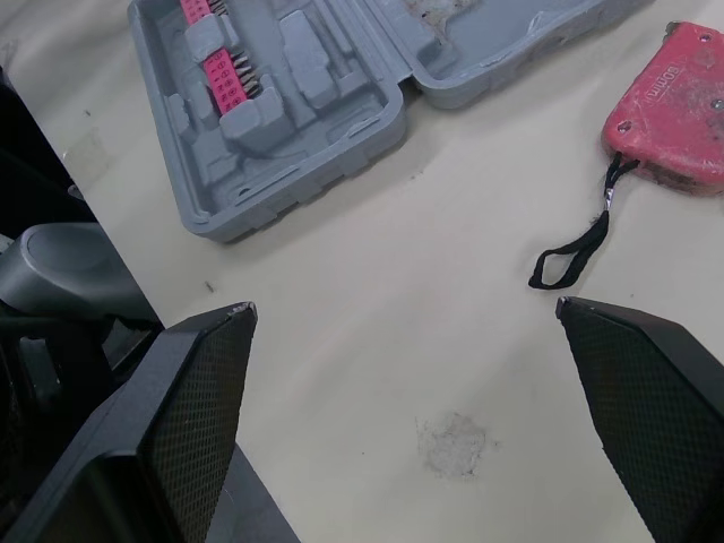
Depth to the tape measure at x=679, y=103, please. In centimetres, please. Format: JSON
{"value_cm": 16.3}

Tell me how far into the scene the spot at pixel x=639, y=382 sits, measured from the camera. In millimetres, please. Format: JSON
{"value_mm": 73}

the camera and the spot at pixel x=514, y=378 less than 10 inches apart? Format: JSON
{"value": true}

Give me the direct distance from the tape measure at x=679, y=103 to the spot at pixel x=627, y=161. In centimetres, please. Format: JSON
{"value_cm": 2.6}

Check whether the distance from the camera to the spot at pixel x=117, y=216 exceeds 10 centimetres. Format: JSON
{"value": true}

